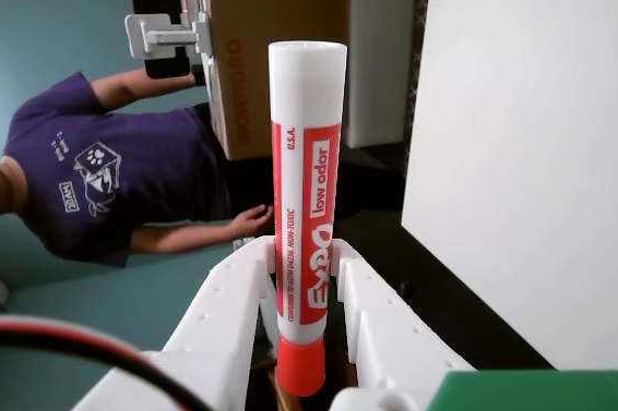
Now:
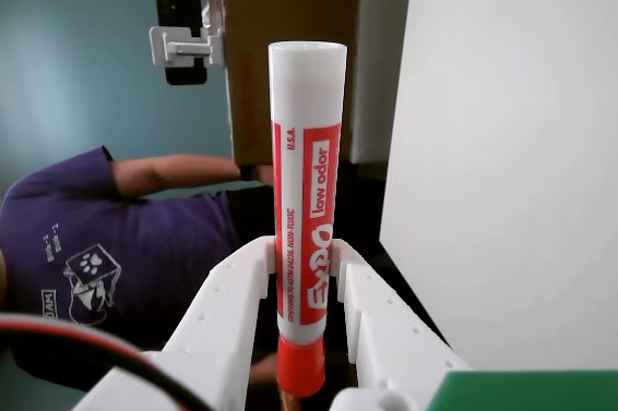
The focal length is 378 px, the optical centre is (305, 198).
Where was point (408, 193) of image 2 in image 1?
[438, 173]
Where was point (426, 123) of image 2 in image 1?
[461, 99]
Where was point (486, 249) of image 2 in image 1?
[553, 221]
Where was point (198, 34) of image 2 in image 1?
[178, 20]
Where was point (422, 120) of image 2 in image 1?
[455, 96]
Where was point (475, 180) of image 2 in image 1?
[536, 152]
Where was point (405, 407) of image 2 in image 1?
on the gripper
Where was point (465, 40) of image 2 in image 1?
[518, 8]
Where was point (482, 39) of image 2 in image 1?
[542, 6]
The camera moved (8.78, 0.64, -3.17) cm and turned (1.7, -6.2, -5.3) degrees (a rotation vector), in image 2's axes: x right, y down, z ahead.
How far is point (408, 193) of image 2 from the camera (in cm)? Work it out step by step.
Match in image 1: (438, 173)
Lens distortion: small
With the camera's turn undone = (438, 173) rotated by (-1.7, 6.2, 5.3) degrees = (487, 198)
Parallax in x = 487 - 408 = 79 px
Pixels from centre = 487 - 305 = 182 px
Depth = (focal length * move right - pixels from centre * move ahead) / parallax = (378 * 8.78 - 182 * (-3.17)) / 79 = (3318.84 - (-576.94)) / 79 = 3895.78 / 79 = 49.3 cm
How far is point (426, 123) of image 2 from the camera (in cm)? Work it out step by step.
Match in image 1: (461, 99)
Lens distortion: small
With the camera's turn undone = (461, 99) rotated by (-1.7, 6.2, 5.3) degrees = (519, 123)
Parallax in x = 519 - 426 = 93 px
Pixels from centre = 519 - 305 = 214 px
Depth = (focal length * move right - pixels from centre * move ahead) / parallax = (378 * 8.78 - 214 * (-3.17)) / 93 = (3318.84 - (-678.38)) / 93 = 3997.22 / 93 = 43.0 cm
